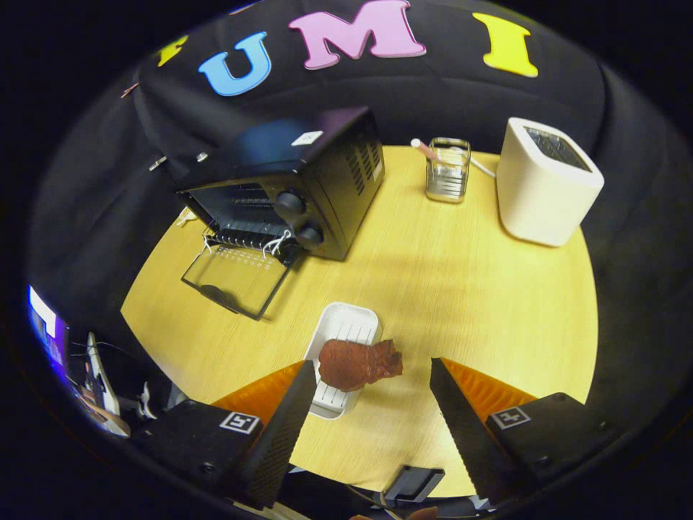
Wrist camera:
<question>Does the camera see the black toaster oven at (306, 184) at a greater distance than the white ribbed tray at (345, 329)?
1) Yes 2) No</question>
<answer>2</answer>
<question>What's farther from the viewpoint: the white pop-up toaster at (543, 180) or point (216, 380)?
1) the white pop-up toaster at (543, 180) 2) point (216, 380)</question>
<answer>2</answer>
<question>Check whether the distance from the camera to the round wooden table at (449, 288) exceeds 6in.
1) No 2) Yes</question>
<answer>2</answer>
<question>What distance is point (474, 252) from the camera at?
1) 12.6in 2) 2.7in 3) 5.8in</question>
<answer>1</answer>
<question>how far away is point (330, 429) from the camera in this shot
1) 4.5in 2) 8.7in</question>
<answer>2</answer>
<question>Determine the distance from the white ribbed tray at (345, 329) to the black toaster oven at (306, 184).
1) 13.0in 2) 8.0in</question>
<answer>2</answer>
<question>Looking at this photo, what's the depth of point (541, 315)?
1) 9.1in 2) 3.5in 3) 2.2in 4) 5.7in</question>
<answer>1</answer>
<question>I want to know how far point (255, 328) is from the camera.
1) 9.1in 2) 13.5in 3) 6.1in 4) 4.1in</question>
<answer>2</answer>
